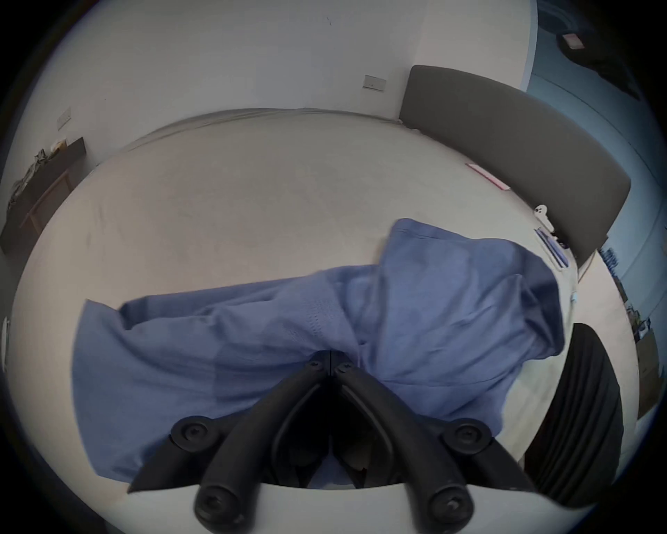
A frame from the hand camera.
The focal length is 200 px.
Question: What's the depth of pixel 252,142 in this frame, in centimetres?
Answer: Around 40.9 cm

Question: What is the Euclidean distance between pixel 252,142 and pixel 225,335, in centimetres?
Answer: Around 48.8 cm

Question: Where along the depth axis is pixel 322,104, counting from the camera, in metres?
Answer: Around 0.988 m

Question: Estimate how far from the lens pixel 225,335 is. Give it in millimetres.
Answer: Around 114 mm

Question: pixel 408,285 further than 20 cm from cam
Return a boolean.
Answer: False

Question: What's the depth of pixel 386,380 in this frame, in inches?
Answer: Around 4.7 in

